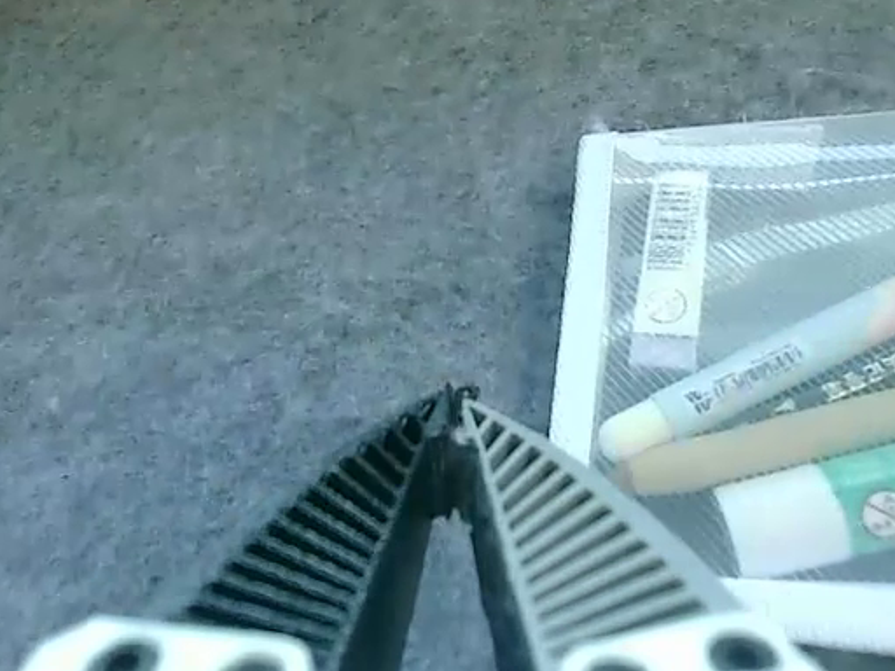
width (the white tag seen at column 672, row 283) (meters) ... 0.018
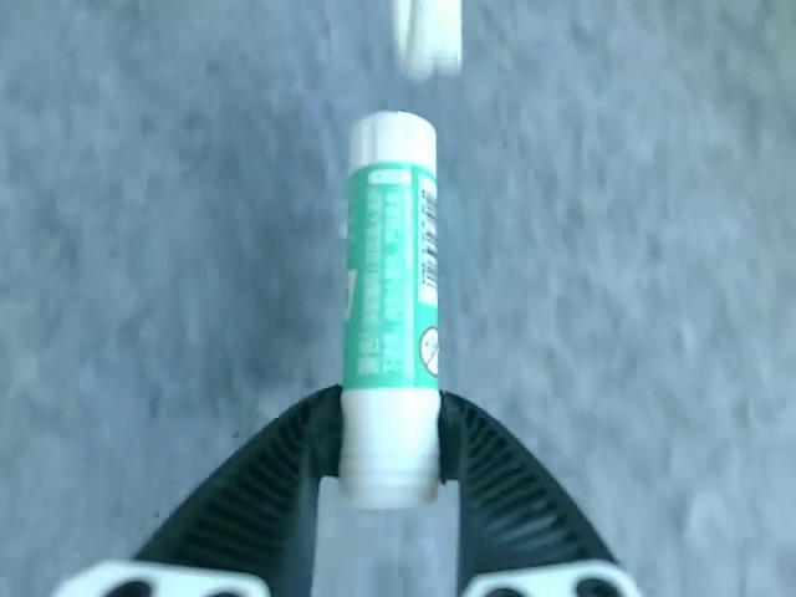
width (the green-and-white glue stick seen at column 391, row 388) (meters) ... 0.020
